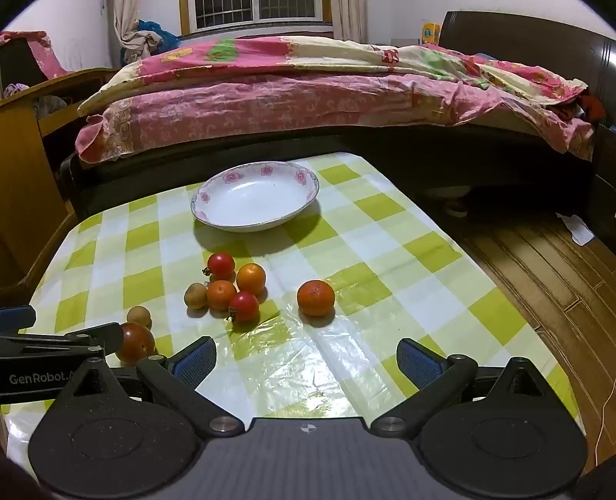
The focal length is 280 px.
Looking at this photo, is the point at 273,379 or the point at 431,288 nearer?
the point at 273,379

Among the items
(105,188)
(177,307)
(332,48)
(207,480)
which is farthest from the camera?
(332,48)

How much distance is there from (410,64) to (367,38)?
102.17 inches

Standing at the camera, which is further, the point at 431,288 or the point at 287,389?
the point at 431,288

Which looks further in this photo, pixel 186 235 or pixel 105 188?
pixel 105 188

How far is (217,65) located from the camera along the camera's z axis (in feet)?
1.289

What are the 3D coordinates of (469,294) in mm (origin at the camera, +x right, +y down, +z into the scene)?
(166, 24, 263)

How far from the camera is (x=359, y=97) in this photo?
455mm

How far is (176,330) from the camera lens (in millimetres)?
252

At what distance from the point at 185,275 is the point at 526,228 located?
1057 millimetres

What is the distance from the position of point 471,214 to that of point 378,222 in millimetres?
695

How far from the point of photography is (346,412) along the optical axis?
0.194m

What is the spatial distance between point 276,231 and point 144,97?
1.202 ft

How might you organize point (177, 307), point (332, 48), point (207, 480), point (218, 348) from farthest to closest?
point (332, 48), point (177, 307), point (218, 348), point (207, 480)

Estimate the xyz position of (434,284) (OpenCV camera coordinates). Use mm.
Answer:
(130, 14, 278)

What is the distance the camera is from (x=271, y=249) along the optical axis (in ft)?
1.095

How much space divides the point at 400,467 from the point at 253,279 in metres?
0.239

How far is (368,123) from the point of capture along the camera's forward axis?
0.484m

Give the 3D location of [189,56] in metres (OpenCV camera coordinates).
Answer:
(-0.247, -0.443, 0.426)

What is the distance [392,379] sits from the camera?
0.693 ft

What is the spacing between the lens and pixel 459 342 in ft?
0.745

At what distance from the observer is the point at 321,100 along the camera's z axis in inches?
17.53

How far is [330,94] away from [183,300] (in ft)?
1.383
